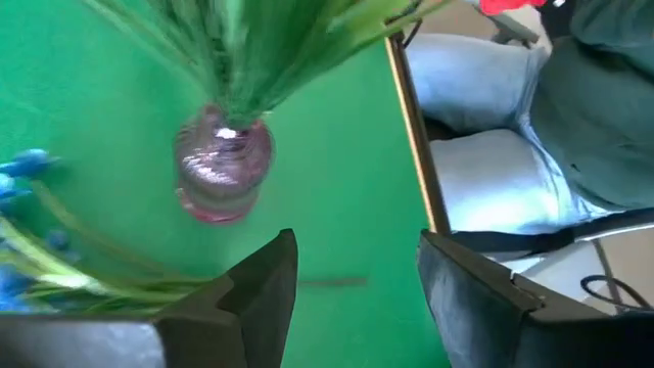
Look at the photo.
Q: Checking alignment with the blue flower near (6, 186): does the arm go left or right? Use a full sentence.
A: The blue flower near (6, 186) is positioned to the gripper's left.
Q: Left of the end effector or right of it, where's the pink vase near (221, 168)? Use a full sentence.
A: Measured against the claw, the pink vase near (221, 168) lies left.
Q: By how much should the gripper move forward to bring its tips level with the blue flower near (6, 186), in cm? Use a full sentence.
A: Looking down the gripper's axis, the fingertips are behind the blue flower near (6, 186) by 7.8 cm.
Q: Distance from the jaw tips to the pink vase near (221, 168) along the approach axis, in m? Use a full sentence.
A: Along the gripper's pointing direction, the pink vase near (221, 168) lies ahead of the fingertips by 0.085 m.
